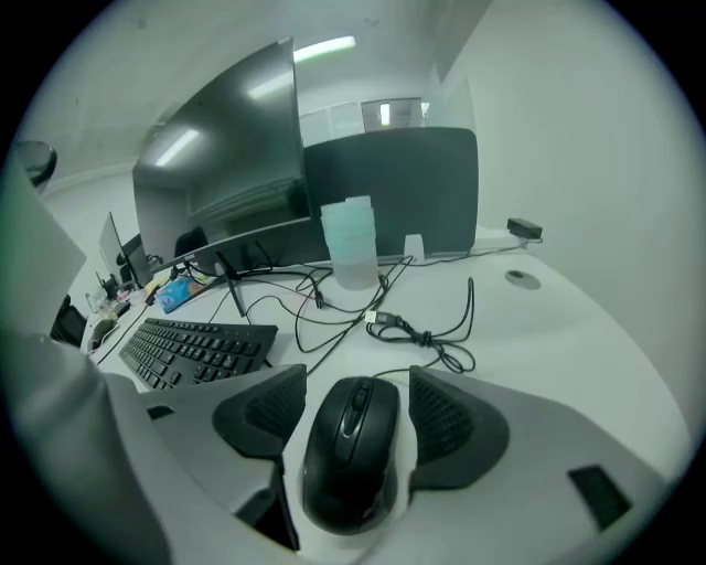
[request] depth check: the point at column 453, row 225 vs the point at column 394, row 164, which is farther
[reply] the point at column 453, row 225
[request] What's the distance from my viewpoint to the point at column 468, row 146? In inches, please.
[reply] 10.0in
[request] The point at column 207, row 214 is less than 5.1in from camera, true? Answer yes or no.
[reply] no
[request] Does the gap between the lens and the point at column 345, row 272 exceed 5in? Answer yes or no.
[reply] yes
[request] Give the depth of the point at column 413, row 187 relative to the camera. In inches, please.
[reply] 12.3in
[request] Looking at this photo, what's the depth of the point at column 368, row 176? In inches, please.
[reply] 12.2in
